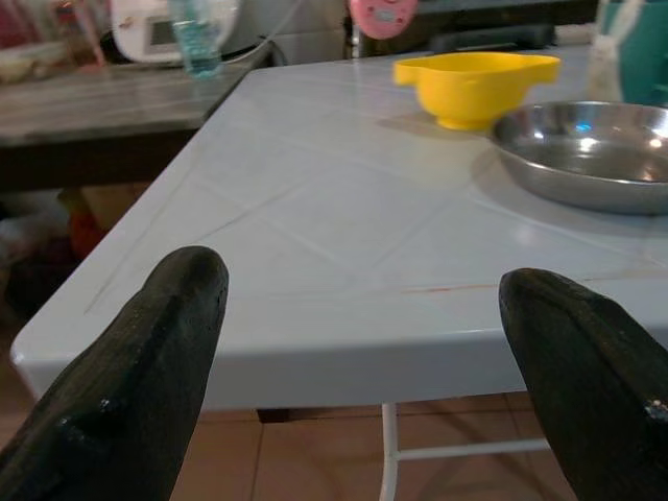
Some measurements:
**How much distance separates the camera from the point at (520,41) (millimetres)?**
742

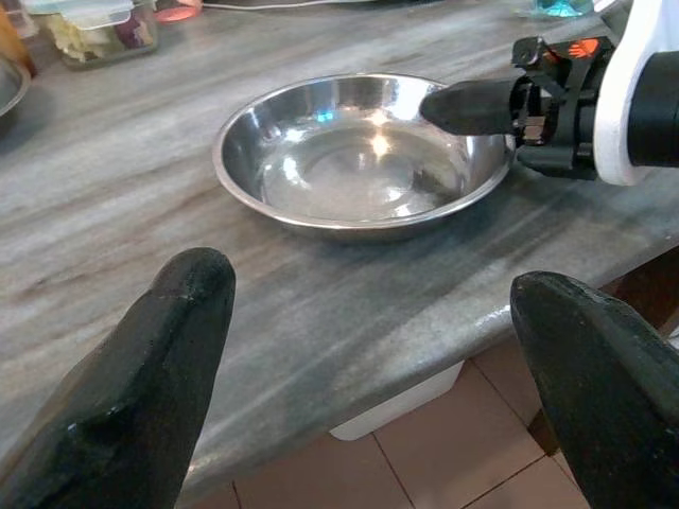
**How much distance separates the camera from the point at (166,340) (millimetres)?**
65

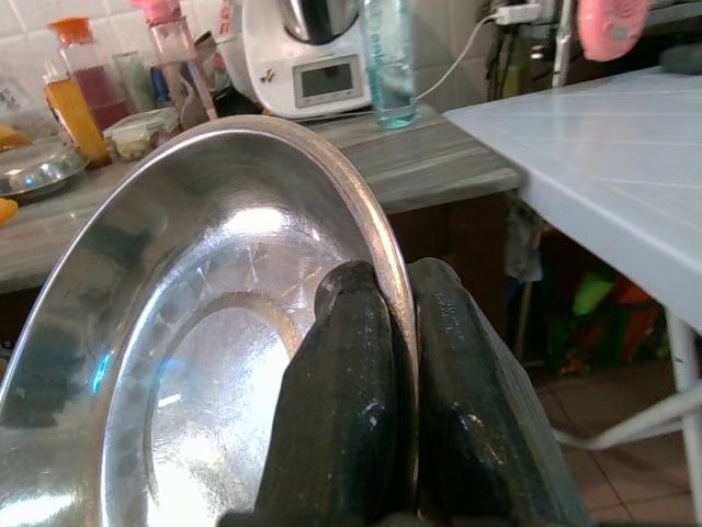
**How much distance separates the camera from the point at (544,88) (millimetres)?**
792

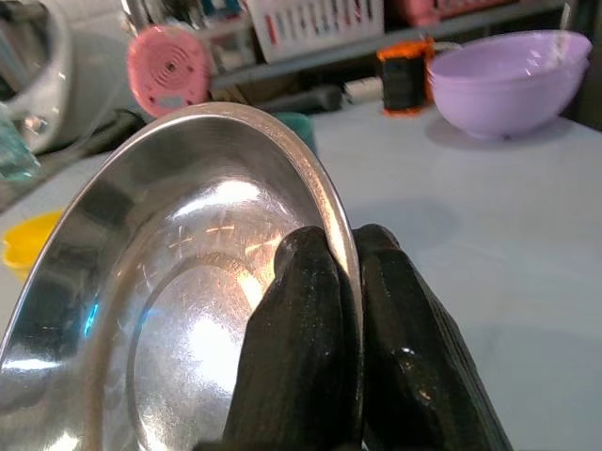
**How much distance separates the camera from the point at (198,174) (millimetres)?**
157

